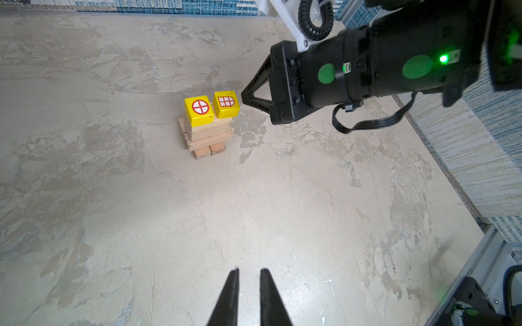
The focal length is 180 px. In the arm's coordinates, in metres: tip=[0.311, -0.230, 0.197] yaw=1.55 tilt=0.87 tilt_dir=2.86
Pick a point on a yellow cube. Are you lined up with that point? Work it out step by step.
Yellow cube: pixel (225, 99)
Where the gripper would land if it went straight down: (211, 243)
Error right in the picture ≈ -0.001 m
Error up in the picture ≈ 0.170 m
Picture right, in the arm's axes = (cos(yaw), sin(yaw)) = (cos(1.55), sin(1.55)) = (0.021, 1.000)
Picture up, in the arm's axes = (-sin(yaw), cos(yaw)) = (-1.000, 0.021)
Move = error right * picture right + error up * picture up = -0.001 * (0.021, 1.000) + 0.170 * (-1.000, 0.021) = (-0.170, 0.003) m
Goal = tip + move = (0.311, -0.230) + (-0.170, 0.003) = (0.141, -0.227) m
Distance to move = sqrt((-0.170)^2 + 0.003^2) = 0.170 m
Lined up (within 0.02 m)? 0.170 >= 0.02, so no
